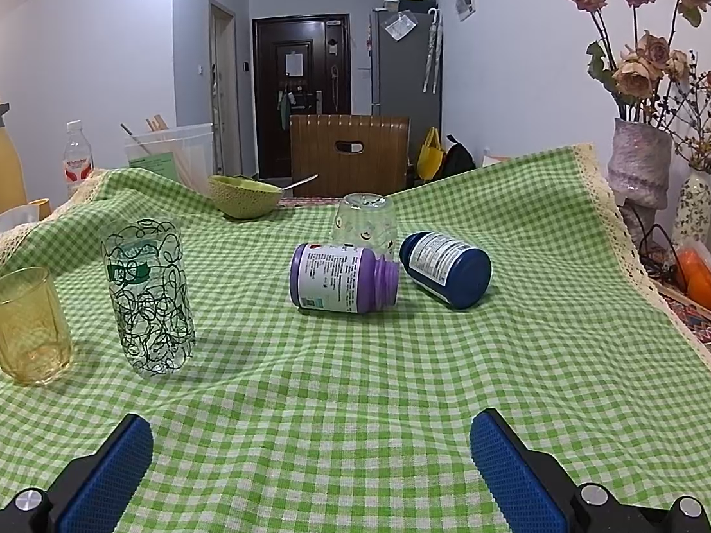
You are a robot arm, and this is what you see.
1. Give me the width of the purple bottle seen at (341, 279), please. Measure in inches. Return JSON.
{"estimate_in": 2.4}
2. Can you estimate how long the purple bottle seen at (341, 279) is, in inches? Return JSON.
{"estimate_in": 3.8}
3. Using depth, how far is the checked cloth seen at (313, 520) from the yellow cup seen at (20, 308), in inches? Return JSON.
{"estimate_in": 10.4}
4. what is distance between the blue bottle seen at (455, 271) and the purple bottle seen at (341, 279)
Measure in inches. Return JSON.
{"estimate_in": 4.4}
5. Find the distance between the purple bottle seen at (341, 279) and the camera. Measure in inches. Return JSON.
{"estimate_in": 13.8}
